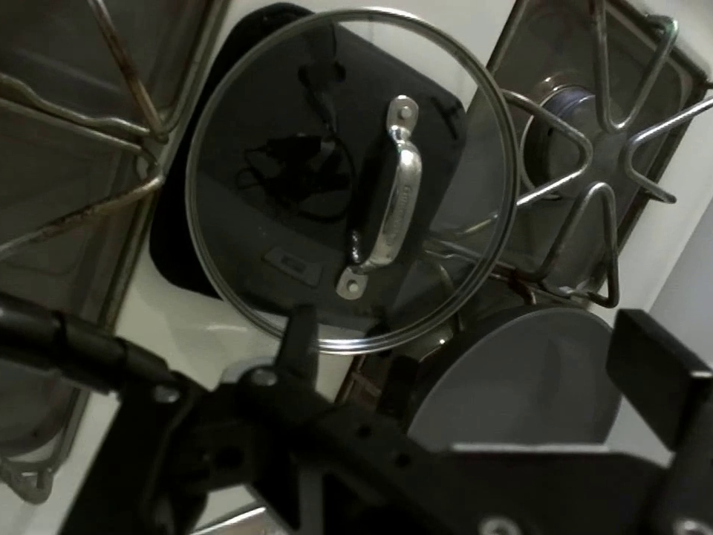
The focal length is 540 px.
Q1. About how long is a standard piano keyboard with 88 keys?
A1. A standard 88-key piano keyboard is about 1.2 metres long.

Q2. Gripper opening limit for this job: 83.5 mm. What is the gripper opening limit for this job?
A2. 83.5 mm

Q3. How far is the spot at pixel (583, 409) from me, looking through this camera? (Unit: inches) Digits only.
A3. 17.1

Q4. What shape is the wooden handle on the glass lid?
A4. The handle is metal, not wooden; it is a curved bar.

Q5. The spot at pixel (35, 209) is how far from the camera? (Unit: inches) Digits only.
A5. 11.1

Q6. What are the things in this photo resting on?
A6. They are on a white gas stove with metal grates.

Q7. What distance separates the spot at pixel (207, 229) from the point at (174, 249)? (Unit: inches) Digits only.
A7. 1.4

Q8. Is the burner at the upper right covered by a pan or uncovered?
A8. Uncovered

